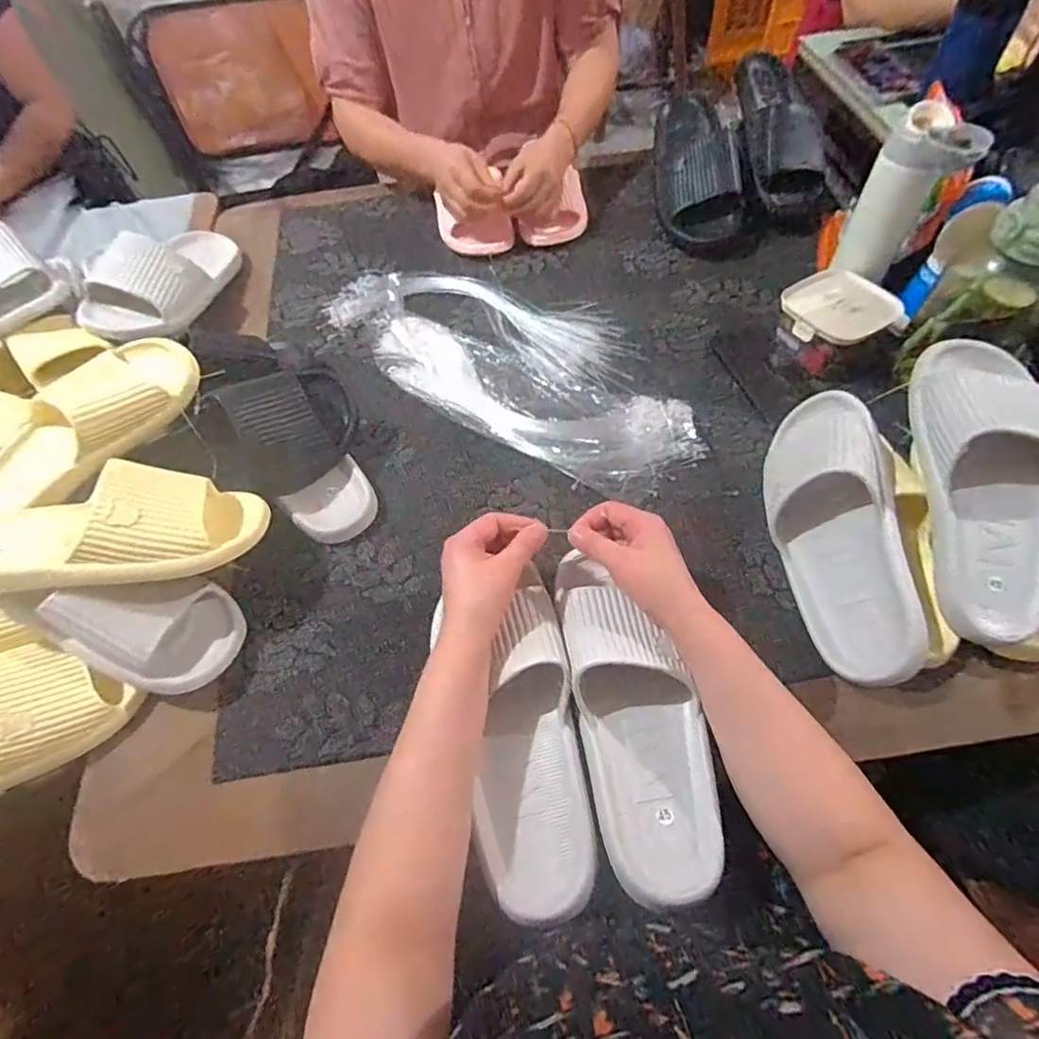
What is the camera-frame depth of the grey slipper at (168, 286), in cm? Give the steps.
Opposite edges: (84, 273), (240, 270)
Actual span parallel to the image plane ≈ 20.9 cm
Span in pixels = √((240 − 84)² + (273 − 270)²) = 156 px
Focal length ≈ 580 px
Depth = focal length × actual span ÷ span in pixels = 580 × 20.9 ÷ 156 = 77.7 cm
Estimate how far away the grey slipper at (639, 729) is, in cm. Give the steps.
Opposite edges: (582, 554), (653, 909)
Actual span parallel to the image plane ≈ 29.9 cm
Span in pixels = √((653 − 582)² + (909 − 554)²) = 362 px
Depth = focal length × actual span ÷ span in pixels = 580 × 29.9 ÷ 362 = 47.9 cm
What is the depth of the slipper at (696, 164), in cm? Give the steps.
Opposite edges: (680, 92), (716, 259)
Actual span parallel to the image plane ≈ 24.6 cm
Span in pixels = √((716 − 680)² + (259 − 92)²) = 171 px
Depth = focal length × actual span ÷ span in pixels = 580 × 24.6 ÷ 171 = 83.4 cm
